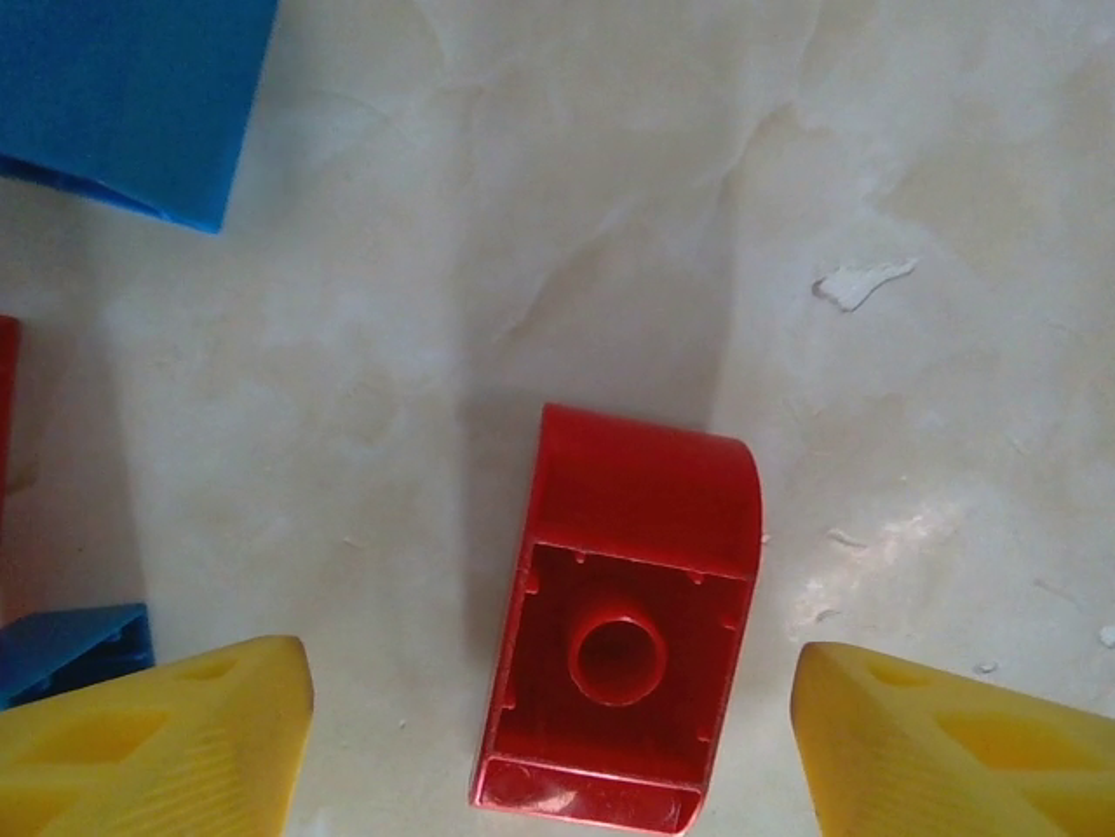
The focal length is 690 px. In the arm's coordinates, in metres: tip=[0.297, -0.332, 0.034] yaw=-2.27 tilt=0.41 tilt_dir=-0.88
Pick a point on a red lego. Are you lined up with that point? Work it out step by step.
Red lego: at (636, 571)
Spot straight below the gripper: (550, 669)
Offset right in the image ≈ 0.012 m
Offset up in the image ≈ 0.014 m
Image right, in the arm's axes = (cos(yaw), sin(yaw)) = (cos(-2.27), sin(-2.27)) = (-0.644, -0.765)
Image up, in the arm's axes = (-sin(yaw), cos(yaw)) = (0.765, -0.644)
Move = offset right · image right + offset up · image up = 0.012 · (-0.644, -0.765) + 0.014 · (0.765, -0.644) = (0.003, -0.018) m
Goal = tip + move = (0.297, -0.332) + (0.003, -0.018) = (0.300, -0.350) m
Distance to move = √(0.003² + (-0.018)²) = 0.018 m
Lined up (within 0.02 m)? 0.018 < 0.02, so yes
